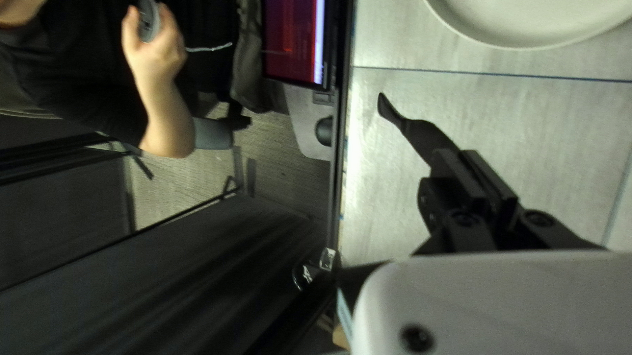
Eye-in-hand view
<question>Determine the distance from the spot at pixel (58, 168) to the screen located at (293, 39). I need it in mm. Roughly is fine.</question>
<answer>~1729 millimetres</answer>
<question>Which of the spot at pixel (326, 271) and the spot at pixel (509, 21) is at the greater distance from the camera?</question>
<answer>the spot at pixel (326, 271)</answer>
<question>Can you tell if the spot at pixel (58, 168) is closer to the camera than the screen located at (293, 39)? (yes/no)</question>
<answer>no</answer>
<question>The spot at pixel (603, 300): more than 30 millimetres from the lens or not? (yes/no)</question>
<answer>yes</answer>
